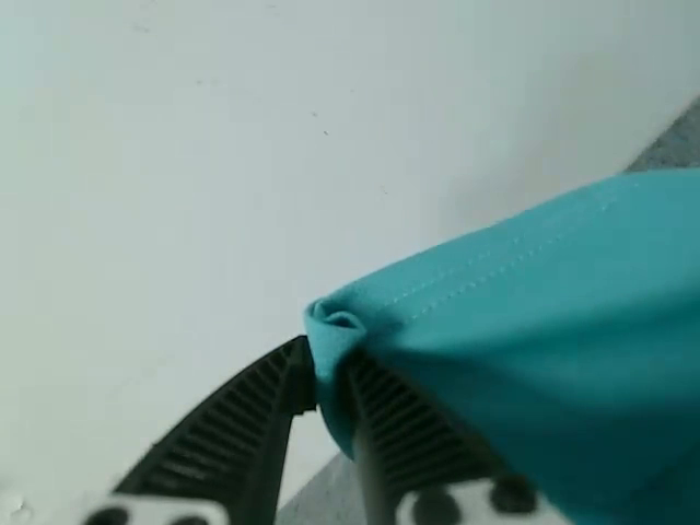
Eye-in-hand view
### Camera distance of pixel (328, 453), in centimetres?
31.7 centimetres.

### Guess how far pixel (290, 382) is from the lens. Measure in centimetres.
11.4 centimetres.

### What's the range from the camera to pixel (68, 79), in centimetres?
25.3 centimetres.

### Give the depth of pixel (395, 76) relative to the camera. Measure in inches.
10.3 inches.

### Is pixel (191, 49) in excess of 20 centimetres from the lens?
Yep.

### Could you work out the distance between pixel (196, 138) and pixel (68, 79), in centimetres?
6.8 centimetres.

